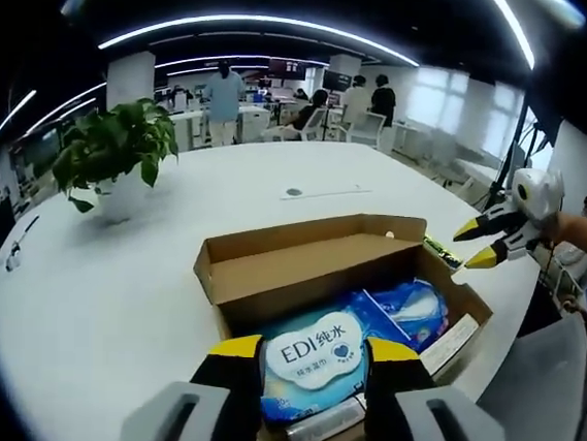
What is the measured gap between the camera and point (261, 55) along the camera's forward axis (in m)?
4.670

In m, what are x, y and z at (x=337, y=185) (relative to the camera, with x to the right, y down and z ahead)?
(0.133, -0.107, 0.645)

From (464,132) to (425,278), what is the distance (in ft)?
15.366

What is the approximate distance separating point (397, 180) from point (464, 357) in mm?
688

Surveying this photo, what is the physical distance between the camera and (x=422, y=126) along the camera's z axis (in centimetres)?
394.1

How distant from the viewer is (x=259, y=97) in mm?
4699

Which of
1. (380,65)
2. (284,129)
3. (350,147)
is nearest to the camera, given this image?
(350,147)

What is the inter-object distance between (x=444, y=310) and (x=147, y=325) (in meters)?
0.414

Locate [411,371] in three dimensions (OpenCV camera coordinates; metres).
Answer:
(0.047, 0.062, 0.064)

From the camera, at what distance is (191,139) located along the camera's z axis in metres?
2.817

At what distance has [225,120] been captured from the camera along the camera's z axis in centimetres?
242.4

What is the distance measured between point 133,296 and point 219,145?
2.689m

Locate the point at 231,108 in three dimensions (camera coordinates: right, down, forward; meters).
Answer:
(-0.789, -1.382, 2.368)

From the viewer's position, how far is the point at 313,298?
23.2 centimetres

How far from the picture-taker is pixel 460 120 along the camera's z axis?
312.5 centimetres

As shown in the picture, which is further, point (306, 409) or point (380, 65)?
point (380, 65)

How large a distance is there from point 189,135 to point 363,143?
2416mm

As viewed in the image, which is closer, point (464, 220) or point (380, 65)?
point (464, 220)

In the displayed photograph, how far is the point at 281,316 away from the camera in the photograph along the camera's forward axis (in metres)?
0.224

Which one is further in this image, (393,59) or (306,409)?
(393,59)

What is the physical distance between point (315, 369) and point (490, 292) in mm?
410

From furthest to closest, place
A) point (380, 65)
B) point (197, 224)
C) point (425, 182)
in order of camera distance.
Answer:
point (380, 65) > point (425, 182) > point (197, 224)

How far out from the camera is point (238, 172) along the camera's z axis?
0.683 meters
